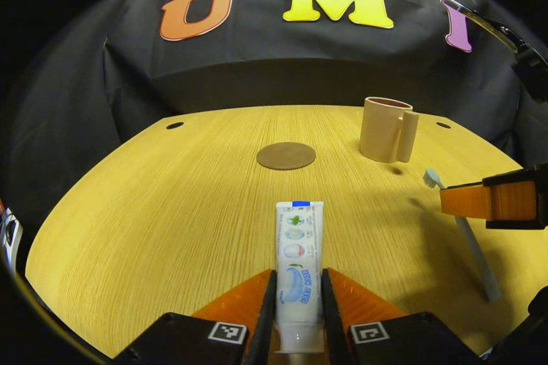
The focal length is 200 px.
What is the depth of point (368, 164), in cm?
28.9
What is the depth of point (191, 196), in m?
0.227
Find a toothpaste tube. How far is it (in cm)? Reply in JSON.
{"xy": [298, 257], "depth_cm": 13.3}
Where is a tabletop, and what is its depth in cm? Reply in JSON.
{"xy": [150, 225], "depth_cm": 18.5}
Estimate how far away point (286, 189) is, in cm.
24.2
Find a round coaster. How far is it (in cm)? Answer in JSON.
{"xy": [286, 155], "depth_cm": 30.5}
